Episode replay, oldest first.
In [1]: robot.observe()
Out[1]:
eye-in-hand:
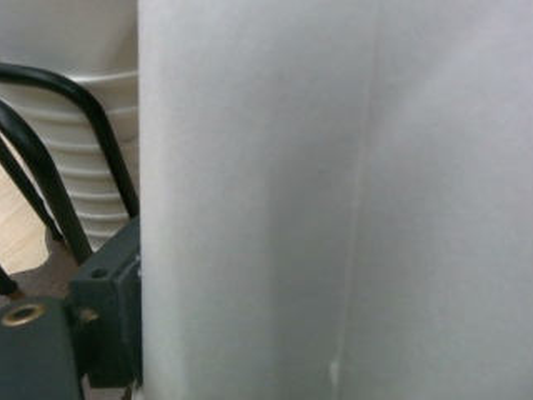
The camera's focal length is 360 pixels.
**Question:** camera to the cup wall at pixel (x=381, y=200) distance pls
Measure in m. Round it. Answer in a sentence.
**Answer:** In this image, the depth of the cup wall at pixel (x=381, y=200) is roughly 0.05 metres.

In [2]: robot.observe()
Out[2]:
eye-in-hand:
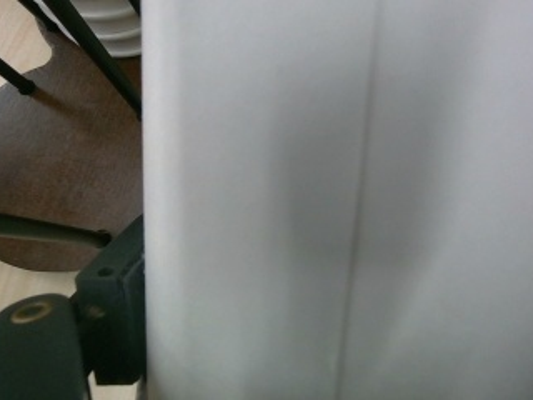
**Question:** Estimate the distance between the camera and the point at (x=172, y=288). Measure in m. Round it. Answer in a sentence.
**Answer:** Along the camera's viewing axis, the point at (x=172, y=288) is 0.06 metres out.

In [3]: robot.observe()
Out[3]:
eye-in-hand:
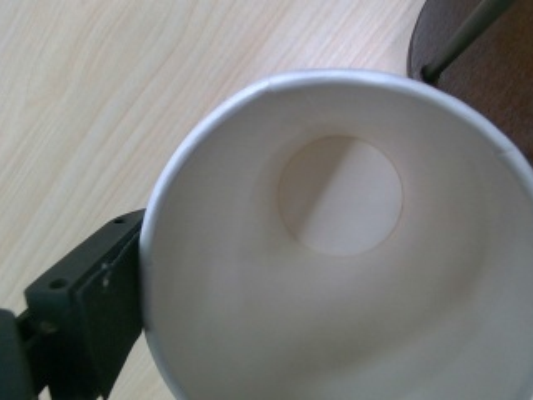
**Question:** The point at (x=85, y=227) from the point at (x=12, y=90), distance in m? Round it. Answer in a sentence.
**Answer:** A straight line from the point at (x=85, y=227) to the point at (x=12, y=90) would be 0.09 metres long.

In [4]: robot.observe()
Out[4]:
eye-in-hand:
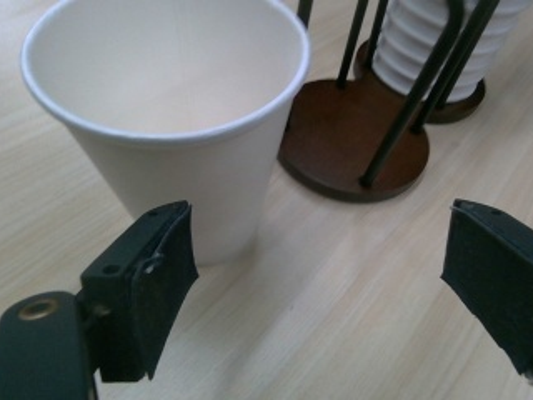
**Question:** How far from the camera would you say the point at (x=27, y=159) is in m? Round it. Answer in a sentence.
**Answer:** In camera coordinates, the point at (x=27, y=159) has a depth of 0.22 metres.

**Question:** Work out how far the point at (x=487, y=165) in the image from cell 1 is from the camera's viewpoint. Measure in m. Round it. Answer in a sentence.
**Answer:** The point at (x=487, y=165) in the image from cell 1 sits 0.05 metres from the camera.

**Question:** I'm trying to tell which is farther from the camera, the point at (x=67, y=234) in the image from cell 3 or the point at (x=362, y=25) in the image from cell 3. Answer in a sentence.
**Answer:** Between the point at (x=67, y=234) in the image from cell 3 and the point at (x=362, y=25) in the image from cell 3, the one lying at greater depth is the point at (x=67, y=234) in the image from cell 3.

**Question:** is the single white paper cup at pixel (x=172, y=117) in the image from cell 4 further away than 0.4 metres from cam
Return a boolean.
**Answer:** False

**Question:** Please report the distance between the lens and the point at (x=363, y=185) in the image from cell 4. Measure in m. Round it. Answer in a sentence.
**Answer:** From where the picture was taken, the point at (x=363, y=185) in the image from cell 4 is about 0.21 metres away.

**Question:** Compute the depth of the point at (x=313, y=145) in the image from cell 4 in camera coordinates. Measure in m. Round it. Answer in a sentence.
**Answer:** In camera coordinates, the point at (x=313, y=145) in the image from cell 4 has a depth of 0.23 metres.

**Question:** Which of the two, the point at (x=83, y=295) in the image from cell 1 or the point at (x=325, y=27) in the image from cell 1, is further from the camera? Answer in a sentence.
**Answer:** Comparing how far the point at (x=83, y=295) in the image from cell 1 and the point at (x=325, y=27) in the image from cell 1 are from the camera, the farther is the point at (x=83, y=295) in the image from cell 1.

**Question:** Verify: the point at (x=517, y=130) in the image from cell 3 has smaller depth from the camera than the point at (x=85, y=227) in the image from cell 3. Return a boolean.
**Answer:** True

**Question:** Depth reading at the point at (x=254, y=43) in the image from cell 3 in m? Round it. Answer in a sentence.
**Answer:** The depth of the point at (x=254, y=43) in the image from cell 3 is 0.19 metres.

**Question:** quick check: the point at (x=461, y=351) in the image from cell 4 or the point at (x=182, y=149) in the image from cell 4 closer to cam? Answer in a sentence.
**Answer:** The point at (x=461, y=351) in the image from cell 4 and the point at (x=182, y=149) in the image from cell 4 differ in depth, and the closer of them is the point at (x=182, y=149) in the image from cell 4.

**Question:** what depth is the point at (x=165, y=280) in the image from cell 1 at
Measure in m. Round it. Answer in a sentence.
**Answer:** The distance from the camera to the point at (x=165, y=280) in the image from cell 1 is 0.06 metres.

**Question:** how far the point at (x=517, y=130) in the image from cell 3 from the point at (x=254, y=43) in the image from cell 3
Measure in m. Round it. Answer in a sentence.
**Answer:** The point at (x=254, y=43) in the image from cell 3 lies at a distance from the point at (x=517, y=130) in the image from cell 3 of about 0.13 metres.

